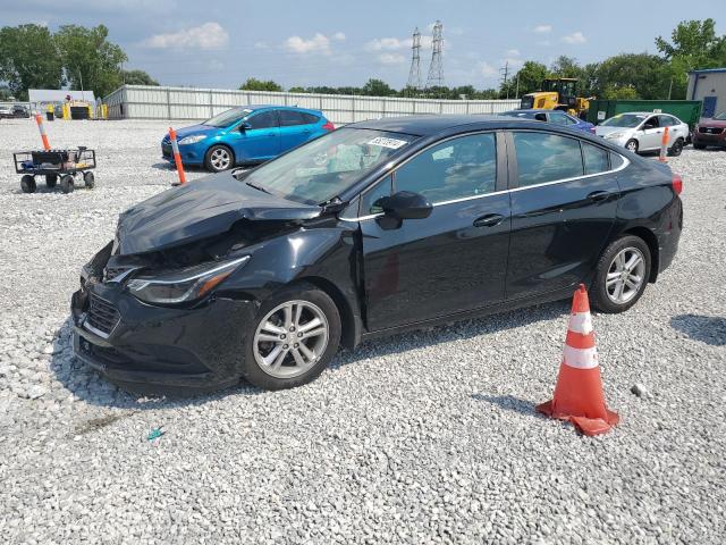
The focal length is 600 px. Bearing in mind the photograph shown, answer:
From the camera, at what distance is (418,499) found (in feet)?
9.12

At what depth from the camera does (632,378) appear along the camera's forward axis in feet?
13.1

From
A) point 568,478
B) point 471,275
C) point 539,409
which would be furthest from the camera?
point 471,275

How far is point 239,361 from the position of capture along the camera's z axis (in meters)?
3.52

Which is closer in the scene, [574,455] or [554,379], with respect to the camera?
[574,455]

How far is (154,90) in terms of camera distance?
142 feet

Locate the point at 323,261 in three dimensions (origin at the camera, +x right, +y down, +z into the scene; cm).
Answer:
(-24, -7, 365)

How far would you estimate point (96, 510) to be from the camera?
2695 millimetres

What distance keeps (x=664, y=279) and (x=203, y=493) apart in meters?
5.11

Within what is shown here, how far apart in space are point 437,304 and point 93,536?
2.45 meters

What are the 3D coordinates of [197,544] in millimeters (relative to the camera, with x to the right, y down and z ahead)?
(-686, 1130, 2512)

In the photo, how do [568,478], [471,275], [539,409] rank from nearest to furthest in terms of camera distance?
[568,478] → [539,409] → [471,275]

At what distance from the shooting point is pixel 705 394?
3.79 metres

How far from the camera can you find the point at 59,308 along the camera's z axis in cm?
511

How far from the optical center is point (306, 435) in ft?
10.8

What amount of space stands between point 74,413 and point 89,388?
289 millimetres

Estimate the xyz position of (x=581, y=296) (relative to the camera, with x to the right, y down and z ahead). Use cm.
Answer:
(121, 14, 335)

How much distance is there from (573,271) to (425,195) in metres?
1.48

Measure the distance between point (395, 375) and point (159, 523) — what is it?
1.80m

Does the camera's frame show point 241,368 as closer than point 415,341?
Yes

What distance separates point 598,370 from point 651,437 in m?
0.45

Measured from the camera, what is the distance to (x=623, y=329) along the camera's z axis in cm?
478

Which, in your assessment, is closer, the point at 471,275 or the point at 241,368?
the point at 241,368
